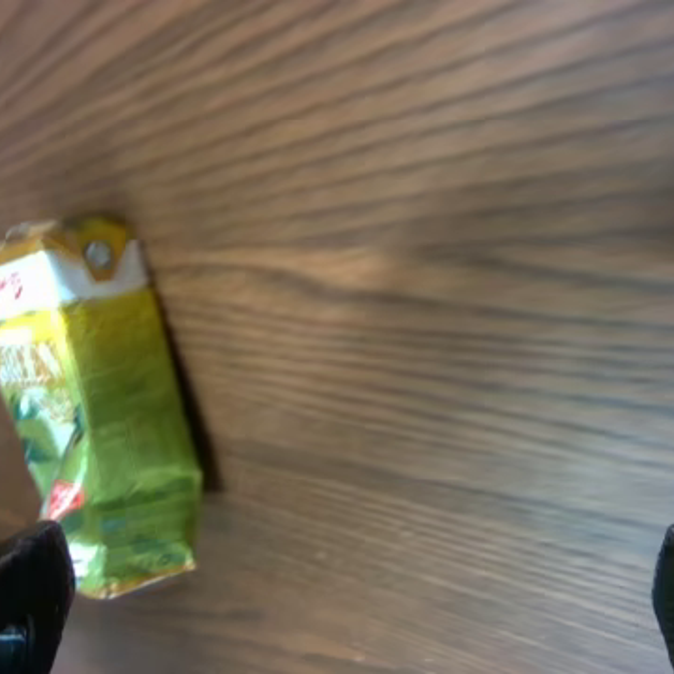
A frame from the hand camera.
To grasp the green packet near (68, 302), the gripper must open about 5.6 cm.
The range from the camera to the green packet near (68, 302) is 19.0 cm.
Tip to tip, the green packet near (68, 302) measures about 12.7 cm.
